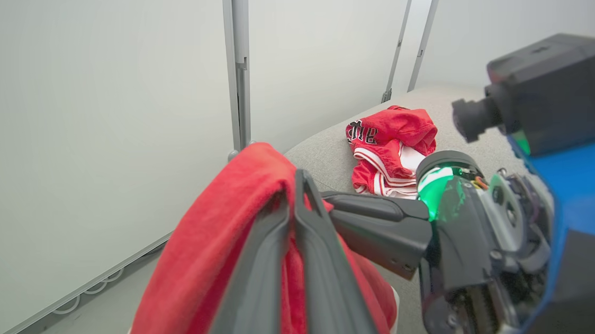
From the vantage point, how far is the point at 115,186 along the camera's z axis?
546 millimetres

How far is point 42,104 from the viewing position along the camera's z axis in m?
0.400

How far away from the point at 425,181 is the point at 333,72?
0.942 metres

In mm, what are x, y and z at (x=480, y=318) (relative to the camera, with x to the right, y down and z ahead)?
(60, 50, 82)

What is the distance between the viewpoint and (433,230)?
11.5 centimetres

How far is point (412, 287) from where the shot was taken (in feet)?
1.326

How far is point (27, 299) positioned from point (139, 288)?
0.723 feet

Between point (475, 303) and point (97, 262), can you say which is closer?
point (475, 303)

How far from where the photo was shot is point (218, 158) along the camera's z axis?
0.745 meters

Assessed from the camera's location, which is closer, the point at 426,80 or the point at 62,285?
the point at 62,285

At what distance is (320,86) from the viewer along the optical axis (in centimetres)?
99.5

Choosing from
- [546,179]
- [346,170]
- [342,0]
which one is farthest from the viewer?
[342,0]

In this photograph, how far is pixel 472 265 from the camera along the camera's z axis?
0.090 m

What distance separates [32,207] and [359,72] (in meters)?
1.179

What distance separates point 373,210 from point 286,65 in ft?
2.525

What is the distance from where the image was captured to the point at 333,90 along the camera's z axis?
1.080 metres

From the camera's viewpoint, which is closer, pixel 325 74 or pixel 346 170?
pixel 346 170

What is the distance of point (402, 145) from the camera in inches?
19.78

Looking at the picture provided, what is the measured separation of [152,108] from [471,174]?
58.3 centimetres

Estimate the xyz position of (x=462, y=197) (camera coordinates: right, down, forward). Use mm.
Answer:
(80, 15, 124)

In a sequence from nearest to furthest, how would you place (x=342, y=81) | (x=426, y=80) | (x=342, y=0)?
(x=342, y=0)
(x=342, y=81)
(x=426, y=80)

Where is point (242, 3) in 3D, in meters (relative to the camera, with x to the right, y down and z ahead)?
(-0.133, -0.400, 0.611)

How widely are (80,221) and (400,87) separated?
157.1cm
